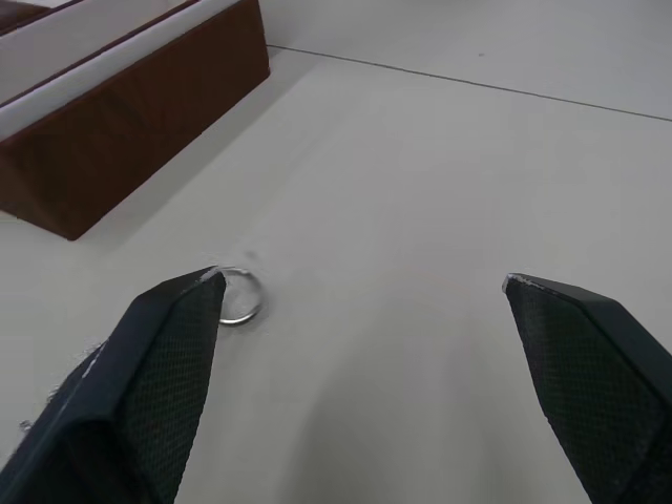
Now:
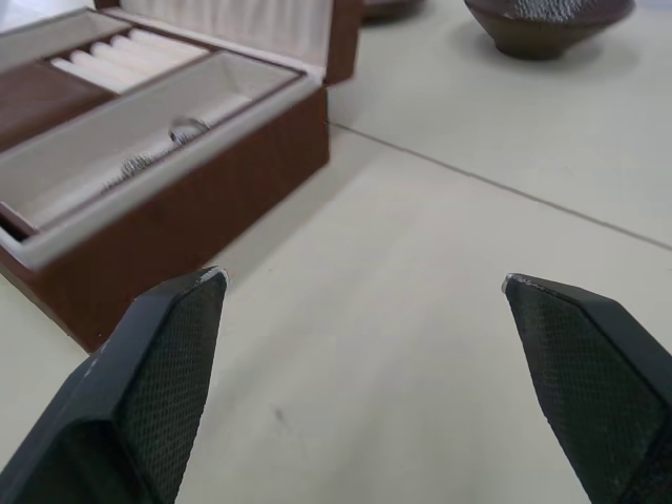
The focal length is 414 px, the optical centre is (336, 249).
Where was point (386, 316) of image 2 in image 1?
[341, 172]
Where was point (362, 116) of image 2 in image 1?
[297, 35]
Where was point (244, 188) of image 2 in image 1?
[196, 87]
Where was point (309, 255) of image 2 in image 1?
[265, 143]
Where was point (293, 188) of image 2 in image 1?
[242, 95]
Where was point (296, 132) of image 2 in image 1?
[237, 37]
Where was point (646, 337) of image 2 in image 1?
on the gripper
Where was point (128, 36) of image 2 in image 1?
out of view
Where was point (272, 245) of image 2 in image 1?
[230, 140]
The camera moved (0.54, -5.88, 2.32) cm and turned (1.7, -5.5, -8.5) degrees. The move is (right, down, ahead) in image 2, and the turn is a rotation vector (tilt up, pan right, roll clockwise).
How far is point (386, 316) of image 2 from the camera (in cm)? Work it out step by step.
In image 1: (341, 172)
Lens distortion: small
Without the rotation = (341, 172) rotated by (-1.7, 5.5, 8.5) degrees = (391, 189)
Parallax in y = 189 - 316 = -127 px
Pixels from centre = 189 - 249 = -60 px
Depth = (focal length * move down - pixels from centre * move ahead) / parallax = (414 * (-5.88) - (-60) * 2.32) / (-127) = (-2434.32 - (-139.2)) / (-127) = -2295.12 / (-127) = 18.1 cm
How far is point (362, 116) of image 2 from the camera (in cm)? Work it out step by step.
In image 1: (297, 35)
Lens distortion: small
Without the rotation = (297, 35) rotated by (-1.7, 5.5, 8.5) degrees = (368, 50)
Parallax in y = 50 - 116 = -66 px
Pixels from centre = 50 - 249 = -199 px
Depth = (focal length * move down - pixels from centre * move ahead) / parallax = (414 * (-5.88) - (-199) * 2.32) / (-66) = (-2434.32 - (-461.68)) / (-66) = -1972.64 / (-66) = 29.9 cm
